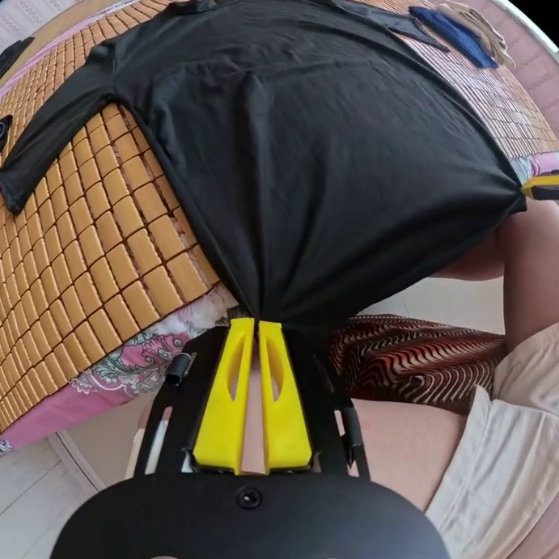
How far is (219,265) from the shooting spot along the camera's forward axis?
0.618ft

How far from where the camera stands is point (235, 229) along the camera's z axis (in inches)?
7.81

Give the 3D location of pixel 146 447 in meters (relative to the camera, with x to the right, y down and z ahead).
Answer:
(-0.041, 0.050, 0.049)

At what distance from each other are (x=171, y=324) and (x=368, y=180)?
0.235 metres

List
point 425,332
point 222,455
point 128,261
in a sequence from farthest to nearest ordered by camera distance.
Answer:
point 425,332 → point 128,261 → point 222,455

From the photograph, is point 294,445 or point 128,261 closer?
point 294,445

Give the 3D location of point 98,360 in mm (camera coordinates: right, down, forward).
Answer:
(-181, 74, 170)

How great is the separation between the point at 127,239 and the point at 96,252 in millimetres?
38

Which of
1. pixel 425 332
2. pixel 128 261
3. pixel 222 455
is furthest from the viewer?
pixel 425 332

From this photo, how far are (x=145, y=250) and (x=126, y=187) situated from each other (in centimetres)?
7.5

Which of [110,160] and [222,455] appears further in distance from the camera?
[110,160]

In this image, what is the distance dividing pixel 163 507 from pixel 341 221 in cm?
22.5

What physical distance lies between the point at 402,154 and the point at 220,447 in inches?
11.82

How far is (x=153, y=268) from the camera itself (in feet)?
0.600

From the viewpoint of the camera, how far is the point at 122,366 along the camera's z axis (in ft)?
0.593

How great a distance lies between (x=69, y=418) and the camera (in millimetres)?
176

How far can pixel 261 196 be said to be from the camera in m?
0.200

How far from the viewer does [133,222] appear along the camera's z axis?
186mm

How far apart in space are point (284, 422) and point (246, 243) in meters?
0.158

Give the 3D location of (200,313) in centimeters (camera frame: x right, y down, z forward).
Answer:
(-7.1, 2.9, 19.3)

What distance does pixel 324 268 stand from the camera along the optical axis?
206 millimetres

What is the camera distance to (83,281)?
174mm

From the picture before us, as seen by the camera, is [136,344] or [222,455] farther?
[136,344]
